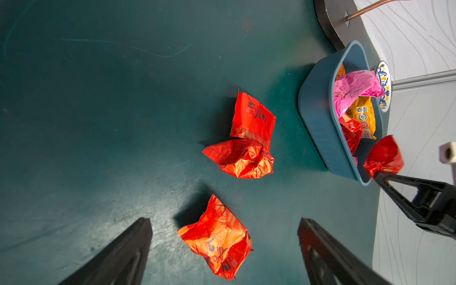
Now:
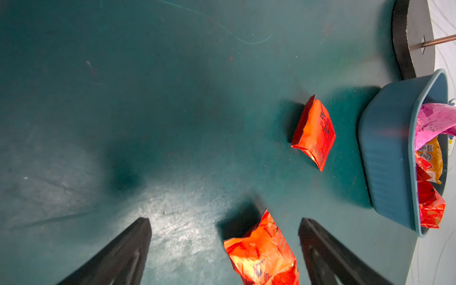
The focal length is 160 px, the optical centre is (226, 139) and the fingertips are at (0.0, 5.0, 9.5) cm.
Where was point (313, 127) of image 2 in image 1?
[243, 116]
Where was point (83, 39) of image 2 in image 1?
out of view
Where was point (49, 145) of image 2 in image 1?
out of view
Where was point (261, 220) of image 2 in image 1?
[209, 205]
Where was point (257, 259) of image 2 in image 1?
[208, 238]
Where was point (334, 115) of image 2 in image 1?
[271, 99]
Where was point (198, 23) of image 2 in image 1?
[110, 50]
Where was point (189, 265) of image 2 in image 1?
[152, 257]
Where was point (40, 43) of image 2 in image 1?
out of view
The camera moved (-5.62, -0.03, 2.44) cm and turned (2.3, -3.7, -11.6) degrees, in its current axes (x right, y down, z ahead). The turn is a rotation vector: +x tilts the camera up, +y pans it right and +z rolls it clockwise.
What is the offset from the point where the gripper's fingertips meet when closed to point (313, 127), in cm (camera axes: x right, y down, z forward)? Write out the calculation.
Same point in image 1: (243, 116)
Lens distortion: small
Corrected for the turn = (243, 116) rotated by (-2.3, 3.7, 11.6) degrees = (257, 127)
Shift in x = 257 − 313 = -56 px
Pixels from centre = 257 − 226 = 31 px
Depth = (focal length × move right − pixels from centre × move ahead) ÷ shift = (160 × (-5.62) − 31 × 2.44) ÷ (-56) = (-899.2 − 75.64) ÷ (-56) = -974.84 ÷ (-56) = 17.4 cm
Right of the camera = (x − centre x) × depth ÷ focal length = (313 − 226) × 17.4 ÷ 160 = 9.5 cm
Down from the camera = (y − centre y) × depth ÷ focal length = (127 − 139) × 17.4 ÷ 160 = -1.3 cm
Offset = (right, down, depth) − fingertips = (9.5, -1.3, 17.4) − (0.0, 5.0, 9.5) = (9.5, -6.3, 7.9) cm
Is that point where the fingertips would close? no
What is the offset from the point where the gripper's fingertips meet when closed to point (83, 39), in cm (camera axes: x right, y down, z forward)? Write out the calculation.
Same point in image 1: out of view, so can't triangulate
Depth by eye ≈ 9.7 cm
Right of the camera ≈ -8.8 cm
Down from the camera ≈ -5.8 cm
Offset = (right, down, depth) − fingertips = (-8.8, -5.8, 9.7) − (0.0, 5.0, 9.5) = (-8.8, -10.8, 0.2) cm
Is that point where the fingertips would close? no
